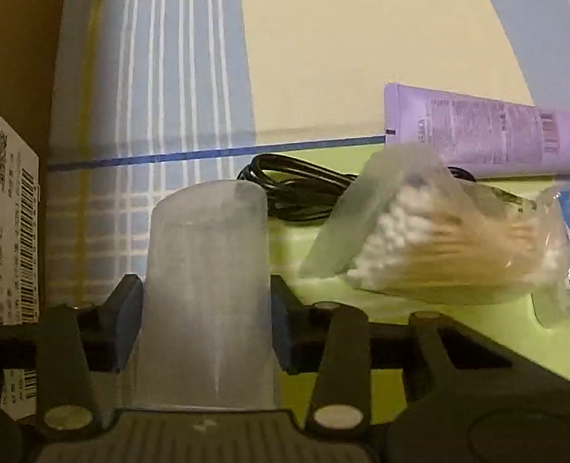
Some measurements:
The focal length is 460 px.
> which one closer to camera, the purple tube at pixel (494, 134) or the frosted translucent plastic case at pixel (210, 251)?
It looks like the frosted translucent plastic case is nearer.
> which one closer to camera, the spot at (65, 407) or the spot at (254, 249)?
It looks like the spot at (65, 407) is nearer.
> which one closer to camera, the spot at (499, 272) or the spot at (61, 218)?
It looks like the spot at (499, 272) is nearer.
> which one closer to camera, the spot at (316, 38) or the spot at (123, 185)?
It looks like the spot at (123, 185) is nearer.
